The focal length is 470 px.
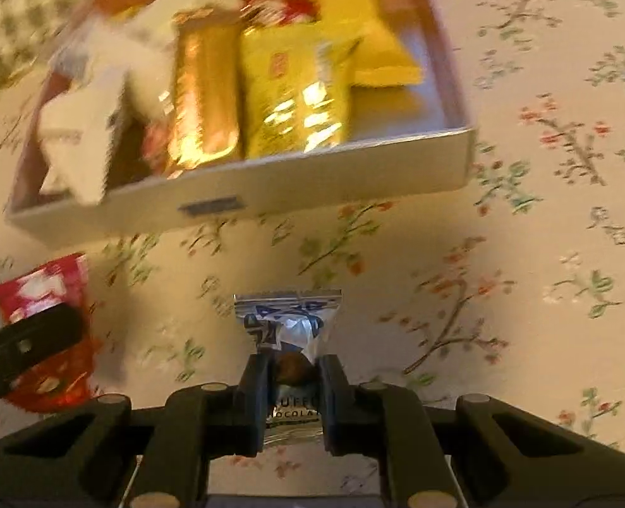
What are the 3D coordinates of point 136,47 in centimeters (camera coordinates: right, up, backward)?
(-9.7, 11.6, -23.2)

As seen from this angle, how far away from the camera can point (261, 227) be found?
23.9 centimetres

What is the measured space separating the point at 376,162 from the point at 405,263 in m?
0.05

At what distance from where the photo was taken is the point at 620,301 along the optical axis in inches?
7.27

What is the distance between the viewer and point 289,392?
125 millimetres

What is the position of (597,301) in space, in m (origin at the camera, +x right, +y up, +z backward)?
(0.132, -0.021, -0.188)

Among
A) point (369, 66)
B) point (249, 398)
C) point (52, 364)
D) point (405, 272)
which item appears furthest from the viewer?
point (369, 66)

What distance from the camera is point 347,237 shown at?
8.82 inches

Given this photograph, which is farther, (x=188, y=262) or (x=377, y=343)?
(x=188, y=262)

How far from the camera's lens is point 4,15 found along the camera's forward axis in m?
0.31

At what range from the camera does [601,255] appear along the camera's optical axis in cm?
19.5

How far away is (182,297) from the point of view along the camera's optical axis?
23.6 centimetres

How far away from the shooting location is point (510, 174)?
22.0 centimetres

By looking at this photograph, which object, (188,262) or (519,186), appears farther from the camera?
(188,262)

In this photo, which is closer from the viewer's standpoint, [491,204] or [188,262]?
[491,204]

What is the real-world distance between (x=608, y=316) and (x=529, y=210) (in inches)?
2.53

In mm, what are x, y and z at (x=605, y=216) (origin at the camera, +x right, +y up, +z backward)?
(147, 19, -202)

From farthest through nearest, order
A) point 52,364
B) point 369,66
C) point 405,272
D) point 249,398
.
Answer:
point 369,66 → point 405,272 → point 52,364 → point 249,398

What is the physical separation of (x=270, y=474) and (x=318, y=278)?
92mm

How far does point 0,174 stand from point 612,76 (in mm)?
436

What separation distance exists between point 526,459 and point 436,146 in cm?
15.0

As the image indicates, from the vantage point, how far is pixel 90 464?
0.207 feet

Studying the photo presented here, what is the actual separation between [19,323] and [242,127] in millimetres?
137
